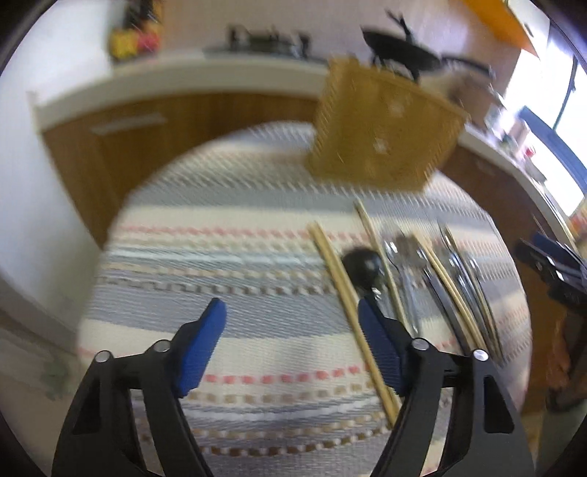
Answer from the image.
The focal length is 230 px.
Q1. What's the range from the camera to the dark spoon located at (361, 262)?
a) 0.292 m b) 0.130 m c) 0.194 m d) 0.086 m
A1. c) 0.194 m

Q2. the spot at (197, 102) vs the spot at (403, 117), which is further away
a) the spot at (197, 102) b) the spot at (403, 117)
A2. a) the spot at (197, 102)

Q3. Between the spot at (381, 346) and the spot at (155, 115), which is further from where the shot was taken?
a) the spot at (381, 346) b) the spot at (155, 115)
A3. b) the spot at (155, 115)

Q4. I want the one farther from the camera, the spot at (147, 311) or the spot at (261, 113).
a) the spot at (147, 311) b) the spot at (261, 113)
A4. b) the spot at (261, 113)

